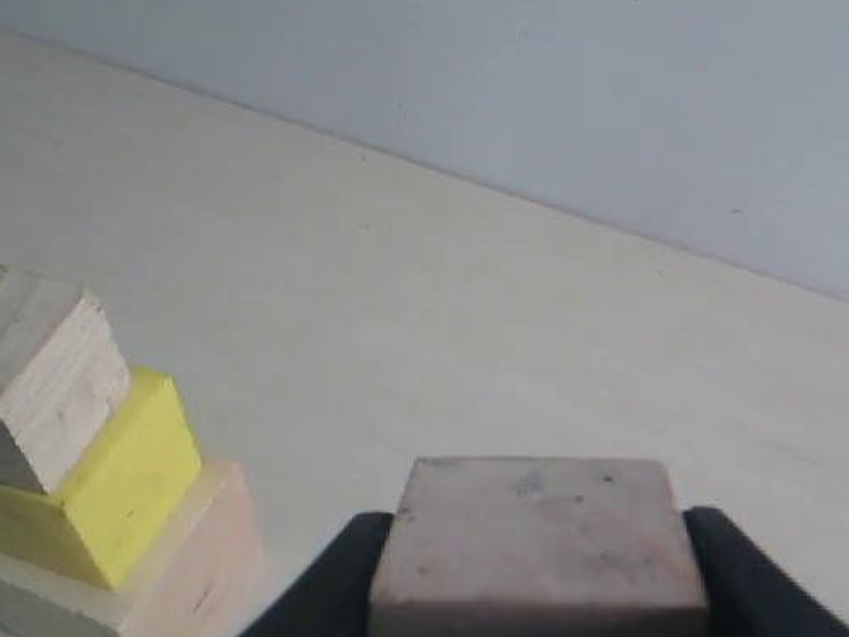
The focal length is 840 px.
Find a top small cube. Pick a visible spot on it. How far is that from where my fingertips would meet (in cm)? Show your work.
Where the fingertips would meet: pixel (537, 575), depth ≈ 12.0 cm
Top small cube: pixel (57, 376), depth ≈ 26.2 cm
Forward = object depth − fingertip depth = 26.2 − 12.0 = 14.2 cm
Right of the fingertips ≈ -14.6 cm
Down from the fingertips ≈ -2.2 cm
Straight-line distance = √(forward² + right² + down²) = √(14.2² + (-14.6)² + (-2.2)²) = 20.5 cm
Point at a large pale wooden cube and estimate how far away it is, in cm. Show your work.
Pixel: (538, 607)
Opposite edges: (371, 619), (706, 619)
Size in the image = 706 − 371 = 335 px
True size ≈ 3.5 cm
Depth = focal length × true size / size in the image = 840 × 3.5 / 335 = 8.8 cm
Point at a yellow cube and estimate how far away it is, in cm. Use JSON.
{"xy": [87, 530], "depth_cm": 29.0}
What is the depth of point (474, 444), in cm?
47.5
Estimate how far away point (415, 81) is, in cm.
58.7
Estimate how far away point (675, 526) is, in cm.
10.1
